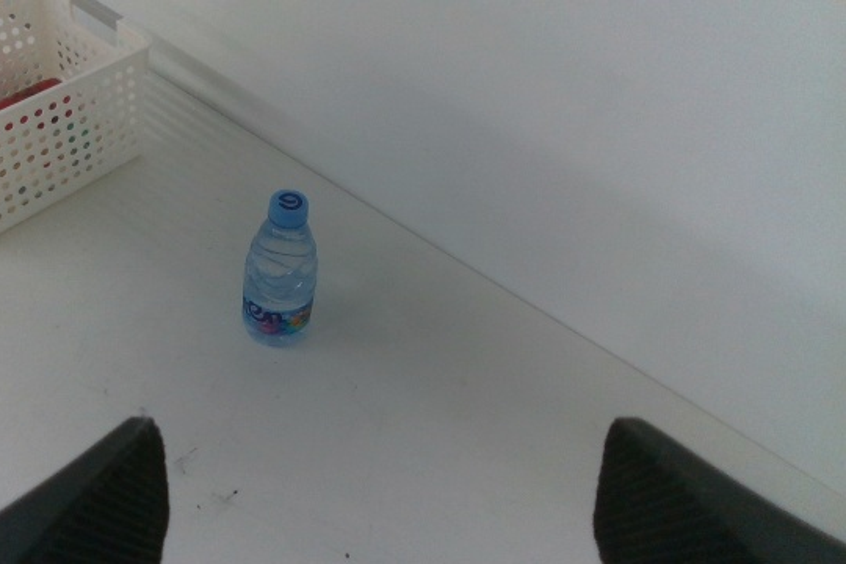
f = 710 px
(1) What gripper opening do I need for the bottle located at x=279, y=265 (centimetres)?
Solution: 5.8 centimetres
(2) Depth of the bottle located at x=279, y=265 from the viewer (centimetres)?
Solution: 58.2 centimetres
